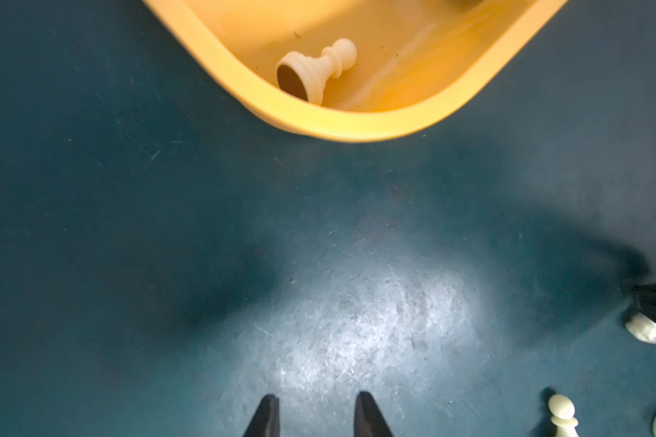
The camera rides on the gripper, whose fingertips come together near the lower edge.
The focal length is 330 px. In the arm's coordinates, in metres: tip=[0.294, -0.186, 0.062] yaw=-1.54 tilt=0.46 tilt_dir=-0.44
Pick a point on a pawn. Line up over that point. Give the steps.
Pawn: pixel (305, 73)
Spot straight below the gripper: (290, 348)
Error right in the image: about 0.003 m
Error up in the image: about 0.103 m
Image right, in the arm's axes = (cos(yaw), sin(yaw)) = (cos(-1.54), sin(-1.54)) = (0.031, -1.000)
Image up, in the arm's axes = (-sin(yaw), cos(yaw)) = (1.000, 0.031)
Move = error right * image right + error up * image up = 0.003 * (0.031, -1.000) + 0.103 * (1.000, 0.031) = (0.103, 0.000) m
Target = tip + move = (0.294, -0.186) + (0.103, 0.000) = (0.397, -0.186) m
Distance to move = sqrt(0.103^2 + 0.000^2) = 0.103 m
Lined up already (within 0.02 m)? 0.103 >= 0.02, so no
